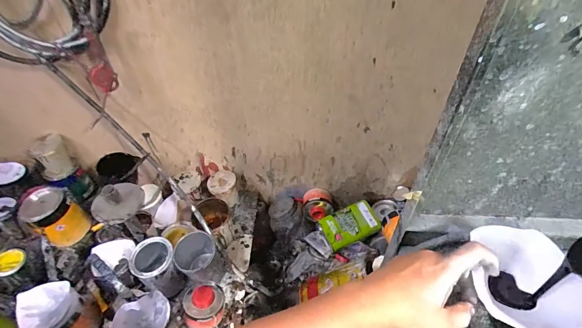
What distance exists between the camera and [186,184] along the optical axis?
105.3 cm

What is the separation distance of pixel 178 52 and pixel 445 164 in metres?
0.666

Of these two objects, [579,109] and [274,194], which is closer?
[579,109]

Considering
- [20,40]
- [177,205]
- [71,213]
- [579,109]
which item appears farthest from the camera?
[177,205]

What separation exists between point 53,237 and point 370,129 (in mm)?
895

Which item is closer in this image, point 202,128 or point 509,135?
point 509,135

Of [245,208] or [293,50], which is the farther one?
[245,208]

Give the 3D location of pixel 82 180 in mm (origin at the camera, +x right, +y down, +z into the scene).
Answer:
(-671, 54, 1055)

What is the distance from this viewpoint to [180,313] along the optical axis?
0.879 meters

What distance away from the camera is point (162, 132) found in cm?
101.8

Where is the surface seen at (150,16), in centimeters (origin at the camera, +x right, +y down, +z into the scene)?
(-31.5, -33.0, 73.3)

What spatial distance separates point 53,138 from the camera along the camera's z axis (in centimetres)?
98.6

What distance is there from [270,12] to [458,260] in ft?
2.024

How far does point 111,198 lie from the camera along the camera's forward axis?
74.2cm

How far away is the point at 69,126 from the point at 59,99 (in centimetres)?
11.9

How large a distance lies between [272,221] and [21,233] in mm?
721

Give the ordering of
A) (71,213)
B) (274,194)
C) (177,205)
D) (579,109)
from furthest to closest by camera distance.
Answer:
(274,194)
(177,205)
(71,213)
(579,109)

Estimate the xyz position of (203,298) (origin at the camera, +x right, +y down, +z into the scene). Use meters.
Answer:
(-0.217, 0.334, 0.814)

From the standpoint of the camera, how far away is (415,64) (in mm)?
787

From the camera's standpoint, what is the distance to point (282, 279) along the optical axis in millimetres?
1173

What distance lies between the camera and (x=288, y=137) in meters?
0.977

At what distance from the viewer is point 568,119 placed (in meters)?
0.342

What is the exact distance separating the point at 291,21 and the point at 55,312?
86.0 centimetres
